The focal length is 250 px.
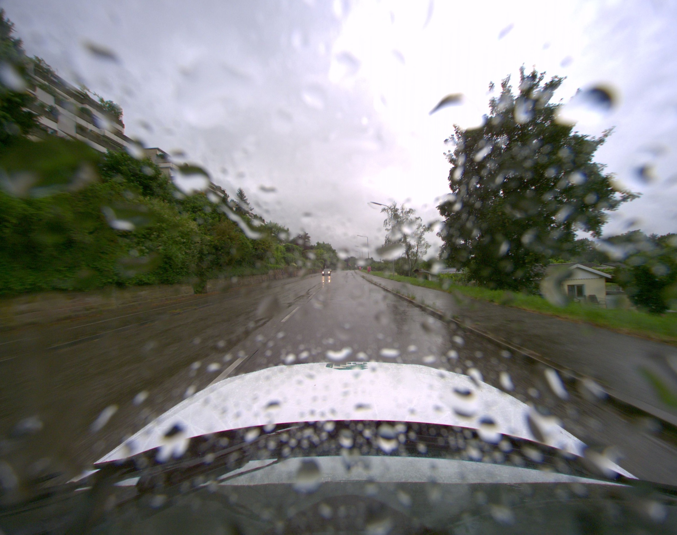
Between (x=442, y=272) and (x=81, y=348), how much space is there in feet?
118

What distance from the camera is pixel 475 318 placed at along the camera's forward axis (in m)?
6.60

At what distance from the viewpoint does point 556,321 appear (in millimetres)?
5707

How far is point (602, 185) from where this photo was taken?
1265 cm

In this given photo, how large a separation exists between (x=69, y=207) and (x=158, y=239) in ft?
18.8

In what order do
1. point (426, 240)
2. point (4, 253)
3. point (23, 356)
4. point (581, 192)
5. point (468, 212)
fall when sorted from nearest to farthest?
1. point (23, 356)
2. point (4, 253)
3. point (581, 192)
4. point (468, 212)
5. point (426, 240)

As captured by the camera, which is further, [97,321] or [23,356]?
[97,321]

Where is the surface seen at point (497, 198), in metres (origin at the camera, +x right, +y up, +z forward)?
(8.02, 3.45, 13.15)

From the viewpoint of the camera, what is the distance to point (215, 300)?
1247 cm

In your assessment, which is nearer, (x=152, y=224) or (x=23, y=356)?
(x=23, y=356)

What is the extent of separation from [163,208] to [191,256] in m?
3.03

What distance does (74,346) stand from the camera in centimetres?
562

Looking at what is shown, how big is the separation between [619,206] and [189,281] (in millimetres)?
22818

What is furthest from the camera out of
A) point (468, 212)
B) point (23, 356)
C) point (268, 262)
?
point (268, 262)

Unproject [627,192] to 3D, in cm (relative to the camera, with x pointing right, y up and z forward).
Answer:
(1453, 371, 1294)

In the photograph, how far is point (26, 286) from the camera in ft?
23.6

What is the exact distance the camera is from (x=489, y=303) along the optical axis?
8.70 metres

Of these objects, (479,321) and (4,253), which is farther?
(4,253)

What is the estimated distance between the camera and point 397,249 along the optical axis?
156 feet

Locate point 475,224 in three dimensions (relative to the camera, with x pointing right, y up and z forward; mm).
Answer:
(8214, 2572, 15726)

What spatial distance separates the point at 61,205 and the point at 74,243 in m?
2.53

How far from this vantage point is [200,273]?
54.9 ft

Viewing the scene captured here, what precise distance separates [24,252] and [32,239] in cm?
43
